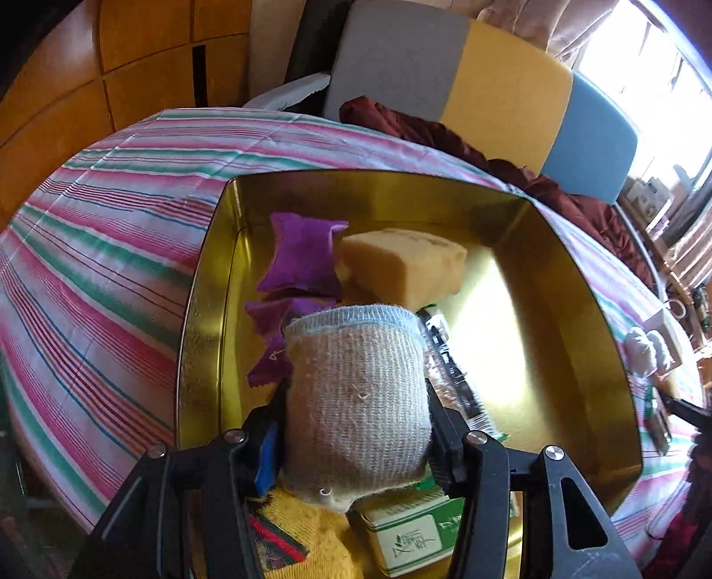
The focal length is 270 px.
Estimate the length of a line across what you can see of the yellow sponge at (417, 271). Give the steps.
True size ~ 8.2 cm
Edge pixels: (340, 255), (461, 281)
Size in pixels = sqrt((461 - 340)**2 + (281 - 255)**2) = 124 px
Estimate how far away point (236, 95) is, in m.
0.837
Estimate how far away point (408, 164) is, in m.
0.300
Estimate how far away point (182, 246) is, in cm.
19.4
